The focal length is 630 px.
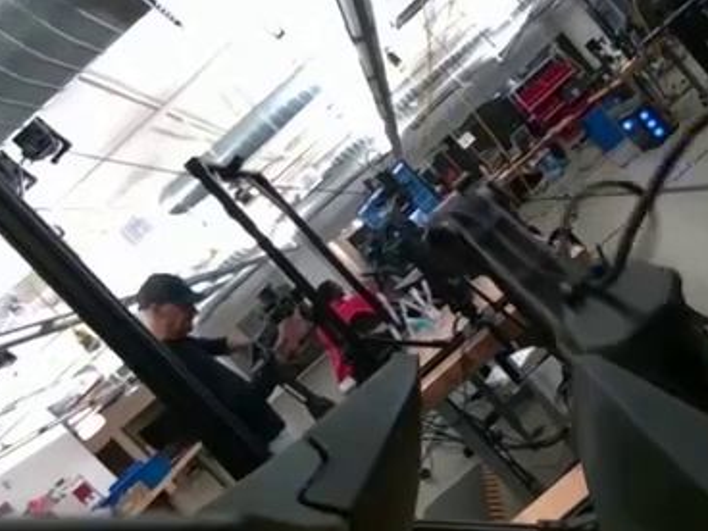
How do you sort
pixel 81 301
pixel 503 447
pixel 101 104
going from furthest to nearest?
pixel 101 104, pixel 503 447, pixel 81 301

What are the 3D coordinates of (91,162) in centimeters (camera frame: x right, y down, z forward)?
(-172.0, -68.2, 445.8)

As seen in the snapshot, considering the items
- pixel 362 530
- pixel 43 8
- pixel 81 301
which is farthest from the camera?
pixel 43 8

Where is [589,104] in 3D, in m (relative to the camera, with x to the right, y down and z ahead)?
(2.011, -1.375, 5.128)

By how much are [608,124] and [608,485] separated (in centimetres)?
564.1

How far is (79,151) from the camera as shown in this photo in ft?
14.14

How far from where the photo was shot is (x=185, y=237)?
17.109ft

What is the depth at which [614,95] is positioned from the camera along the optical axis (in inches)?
199.97

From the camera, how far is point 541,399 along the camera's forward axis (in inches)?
109.37

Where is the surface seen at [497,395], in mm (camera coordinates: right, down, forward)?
(759, 687, 3226)

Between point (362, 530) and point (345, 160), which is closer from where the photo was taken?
point (362, 530)

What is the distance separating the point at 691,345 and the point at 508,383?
3.09 m

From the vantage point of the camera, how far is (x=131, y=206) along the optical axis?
5.17m

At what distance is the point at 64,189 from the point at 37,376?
1.63 m

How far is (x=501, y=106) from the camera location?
5213mm

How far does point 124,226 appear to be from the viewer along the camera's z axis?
5.19 meters

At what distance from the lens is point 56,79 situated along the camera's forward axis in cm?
277.9

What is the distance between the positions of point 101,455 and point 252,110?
9.477ft

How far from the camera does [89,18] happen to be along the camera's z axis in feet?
8.60

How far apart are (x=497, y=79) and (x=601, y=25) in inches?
37.77

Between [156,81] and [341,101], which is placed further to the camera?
[341,101]

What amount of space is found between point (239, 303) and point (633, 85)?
3711mm
